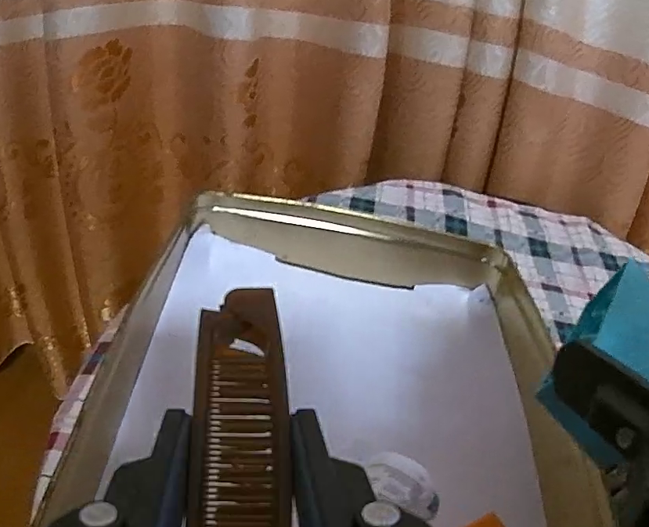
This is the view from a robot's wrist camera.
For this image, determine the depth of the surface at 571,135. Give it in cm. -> 45.7
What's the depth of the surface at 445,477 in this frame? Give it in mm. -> 195
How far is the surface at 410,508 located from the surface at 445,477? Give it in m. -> 0.060
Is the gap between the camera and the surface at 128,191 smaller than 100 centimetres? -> yes
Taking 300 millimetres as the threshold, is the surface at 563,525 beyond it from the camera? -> no
